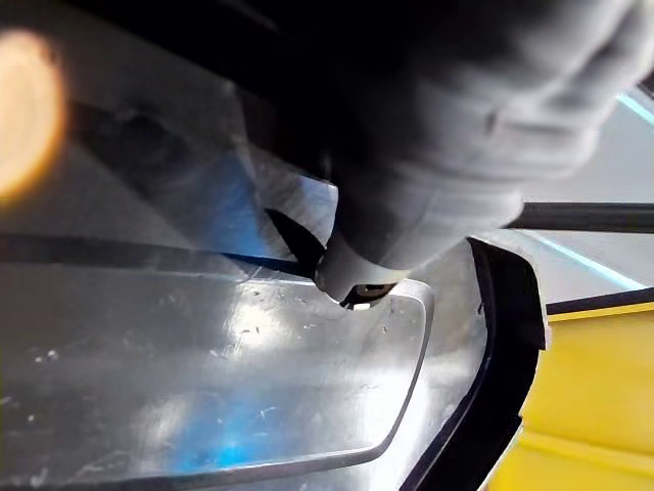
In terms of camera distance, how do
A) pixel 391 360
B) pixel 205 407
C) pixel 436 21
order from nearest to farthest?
pixel 436 21, pixel 205 407, pixel 391 360

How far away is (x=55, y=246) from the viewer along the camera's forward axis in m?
0.10

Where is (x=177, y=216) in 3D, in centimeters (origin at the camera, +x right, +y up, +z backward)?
(-4.9, 1.2, -9.7)

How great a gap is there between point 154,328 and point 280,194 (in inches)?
2.40

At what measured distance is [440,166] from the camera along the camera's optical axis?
0.07 metres

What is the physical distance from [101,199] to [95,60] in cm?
4.4

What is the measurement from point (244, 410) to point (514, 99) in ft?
0.41

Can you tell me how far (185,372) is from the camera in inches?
4.18

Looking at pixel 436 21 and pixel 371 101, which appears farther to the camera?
pixel 371 101

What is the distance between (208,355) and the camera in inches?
4.26

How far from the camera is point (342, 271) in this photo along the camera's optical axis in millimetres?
108

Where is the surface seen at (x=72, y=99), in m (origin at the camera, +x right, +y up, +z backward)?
(-0.085, 0.050, -0.100)

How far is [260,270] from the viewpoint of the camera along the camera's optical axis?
0.11 meters

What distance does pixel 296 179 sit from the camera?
0.11 meters

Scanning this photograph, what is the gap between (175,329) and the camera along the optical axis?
102 millimetres

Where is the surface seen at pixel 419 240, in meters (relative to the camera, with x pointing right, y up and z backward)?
(0.024, 0.004, -0.088)

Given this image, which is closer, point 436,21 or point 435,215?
point 436,21

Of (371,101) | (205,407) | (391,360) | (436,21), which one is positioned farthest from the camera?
(391,360)

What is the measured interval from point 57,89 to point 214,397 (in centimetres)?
11.5

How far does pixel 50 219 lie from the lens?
0.318 ft

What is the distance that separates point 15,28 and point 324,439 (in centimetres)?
17.7

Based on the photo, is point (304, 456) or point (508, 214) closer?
point (508, 214)
